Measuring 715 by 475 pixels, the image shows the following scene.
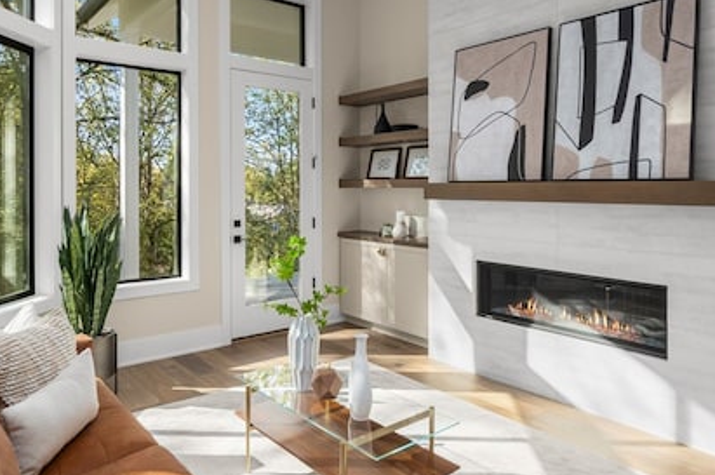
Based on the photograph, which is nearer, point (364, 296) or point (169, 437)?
point (169, 437)

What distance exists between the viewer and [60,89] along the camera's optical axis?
3595 mm

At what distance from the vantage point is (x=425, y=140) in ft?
14.9

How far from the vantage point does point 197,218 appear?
4.34 m

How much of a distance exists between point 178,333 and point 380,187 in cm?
203

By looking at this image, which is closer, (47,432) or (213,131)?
(47,432)

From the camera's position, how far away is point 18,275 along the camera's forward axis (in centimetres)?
357

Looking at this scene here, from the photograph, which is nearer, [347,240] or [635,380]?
[635,380]

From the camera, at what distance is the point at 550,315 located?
141 inches

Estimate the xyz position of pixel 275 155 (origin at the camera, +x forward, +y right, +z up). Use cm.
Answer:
(484, -72, 72)

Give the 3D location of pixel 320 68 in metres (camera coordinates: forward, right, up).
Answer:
(5.01, -0.34, 1.55)

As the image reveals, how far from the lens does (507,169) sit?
141 inches

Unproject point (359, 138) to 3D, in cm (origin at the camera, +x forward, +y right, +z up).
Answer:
(502, 1, 90)

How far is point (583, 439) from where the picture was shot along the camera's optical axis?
3.04 m

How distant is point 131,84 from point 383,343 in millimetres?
2827

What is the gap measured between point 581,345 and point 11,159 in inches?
144

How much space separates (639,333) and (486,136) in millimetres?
1446

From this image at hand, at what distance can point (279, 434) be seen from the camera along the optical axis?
2.44m

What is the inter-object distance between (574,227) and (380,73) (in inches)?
98.7

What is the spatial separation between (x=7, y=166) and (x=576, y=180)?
11.3 ft

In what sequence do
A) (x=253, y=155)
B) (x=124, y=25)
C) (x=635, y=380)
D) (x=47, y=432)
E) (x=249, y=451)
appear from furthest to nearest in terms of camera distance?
(x=253, y=155), (x=124, y=25), (x=635, y=380), (x=249, y=451), (x=47, y=432)

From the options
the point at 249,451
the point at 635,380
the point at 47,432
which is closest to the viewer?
the point at 47,432

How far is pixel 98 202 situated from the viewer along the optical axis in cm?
393
